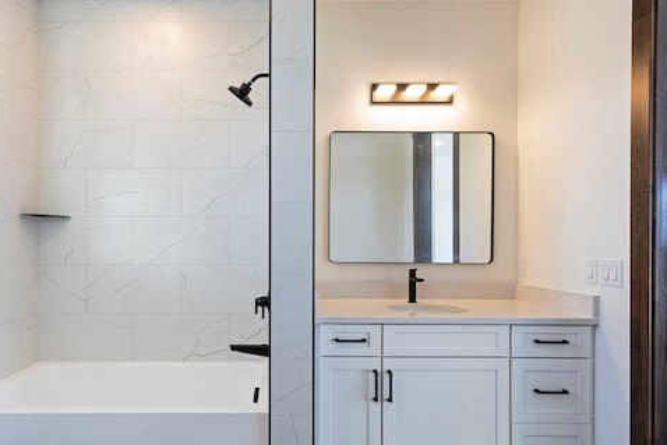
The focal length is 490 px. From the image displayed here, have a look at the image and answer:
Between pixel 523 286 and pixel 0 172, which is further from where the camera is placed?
pixel 523 286

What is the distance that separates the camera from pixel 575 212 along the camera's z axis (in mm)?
2460

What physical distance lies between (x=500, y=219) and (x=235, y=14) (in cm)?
195

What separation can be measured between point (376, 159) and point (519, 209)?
2.96ft

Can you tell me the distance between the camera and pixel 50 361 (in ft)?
8.76

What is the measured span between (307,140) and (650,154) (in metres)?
1.29

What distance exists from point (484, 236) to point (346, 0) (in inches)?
62.7

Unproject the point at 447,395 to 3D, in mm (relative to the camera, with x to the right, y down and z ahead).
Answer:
(515, 792, 2273)

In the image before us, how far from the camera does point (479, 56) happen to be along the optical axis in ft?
9.94

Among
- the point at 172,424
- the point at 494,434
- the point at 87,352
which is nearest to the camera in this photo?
the point at 172,424

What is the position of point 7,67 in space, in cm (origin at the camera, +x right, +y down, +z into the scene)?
(-167, -80, 244)

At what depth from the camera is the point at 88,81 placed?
2741 mm

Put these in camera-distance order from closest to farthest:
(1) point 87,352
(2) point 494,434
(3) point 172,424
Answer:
(3) point 172,424
(2) point 494,434
(1) point 87,352

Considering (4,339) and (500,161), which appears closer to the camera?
(4,339)

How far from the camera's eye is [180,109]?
2787 millimetres

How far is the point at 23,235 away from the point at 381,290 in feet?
6.64

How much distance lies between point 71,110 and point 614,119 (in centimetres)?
272

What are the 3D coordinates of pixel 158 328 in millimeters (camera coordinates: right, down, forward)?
(-1008, 610, 2745)

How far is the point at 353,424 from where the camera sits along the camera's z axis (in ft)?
7.31

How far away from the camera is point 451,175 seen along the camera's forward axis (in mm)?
2969

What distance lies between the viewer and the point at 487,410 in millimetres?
2281

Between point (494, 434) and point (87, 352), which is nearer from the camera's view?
point (494, 434)

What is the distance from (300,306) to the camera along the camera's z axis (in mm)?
1953
